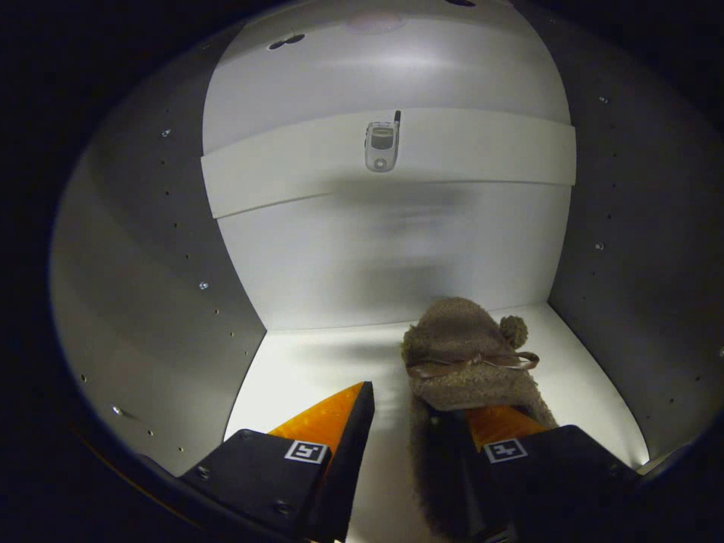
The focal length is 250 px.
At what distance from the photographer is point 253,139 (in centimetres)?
16.1

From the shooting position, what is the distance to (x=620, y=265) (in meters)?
0.108

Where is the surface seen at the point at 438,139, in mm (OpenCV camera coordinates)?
(51, -114, 152)

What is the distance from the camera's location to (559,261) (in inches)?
7.73

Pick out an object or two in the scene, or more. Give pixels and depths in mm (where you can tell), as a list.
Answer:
- small pompom (513,329)
- cabinet floor (315,362): 222 mm
- flip phone (381,145): 161 mm
- fuzzy brown slipper (462,354)
- horizontal white band (465,151)
- shoe cabinet (149,249)

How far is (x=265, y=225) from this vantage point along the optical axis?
0.668ft

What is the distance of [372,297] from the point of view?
238 mm

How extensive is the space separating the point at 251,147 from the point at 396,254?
0.167 meters

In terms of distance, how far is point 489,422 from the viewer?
0.077 m

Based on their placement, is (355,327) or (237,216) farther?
(355,327)

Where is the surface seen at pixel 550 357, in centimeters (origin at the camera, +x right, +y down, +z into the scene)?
(16.4, 8.9, 16.1)

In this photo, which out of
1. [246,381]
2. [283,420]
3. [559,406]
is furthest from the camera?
[246,381]

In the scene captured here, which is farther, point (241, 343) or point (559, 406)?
point (241, 343)

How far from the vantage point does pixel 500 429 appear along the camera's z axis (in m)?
0.070

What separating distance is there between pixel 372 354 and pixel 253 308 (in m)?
0.145

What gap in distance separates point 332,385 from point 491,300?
0.607 feet

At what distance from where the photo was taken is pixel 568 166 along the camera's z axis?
14.1 cm

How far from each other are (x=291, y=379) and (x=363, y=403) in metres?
0.114
